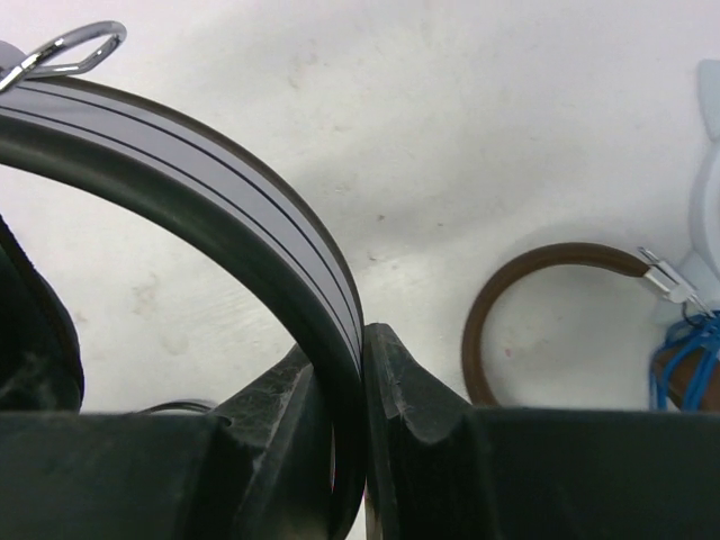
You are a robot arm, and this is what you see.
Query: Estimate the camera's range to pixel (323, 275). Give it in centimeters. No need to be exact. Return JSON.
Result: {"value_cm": 10}
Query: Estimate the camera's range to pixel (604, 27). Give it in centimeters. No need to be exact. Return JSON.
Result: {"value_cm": 32}
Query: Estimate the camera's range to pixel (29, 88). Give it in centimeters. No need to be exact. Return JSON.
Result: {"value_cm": 9}
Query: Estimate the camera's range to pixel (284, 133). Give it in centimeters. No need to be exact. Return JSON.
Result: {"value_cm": 37}
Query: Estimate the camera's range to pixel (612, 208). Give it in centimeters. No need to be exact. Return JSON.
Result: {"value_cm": 33}
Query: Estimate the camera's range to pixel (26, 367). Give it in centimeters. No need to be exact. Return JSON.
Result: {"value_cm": 16}
